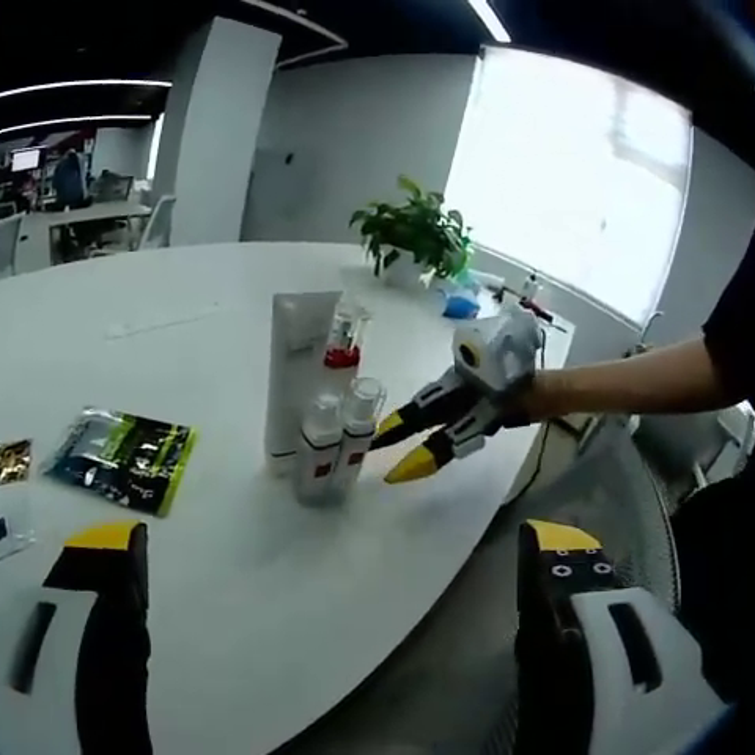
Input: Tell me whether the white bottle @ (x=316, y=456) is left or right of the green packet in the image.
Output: Right
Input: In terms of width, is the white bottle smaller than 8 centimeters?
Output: Yes
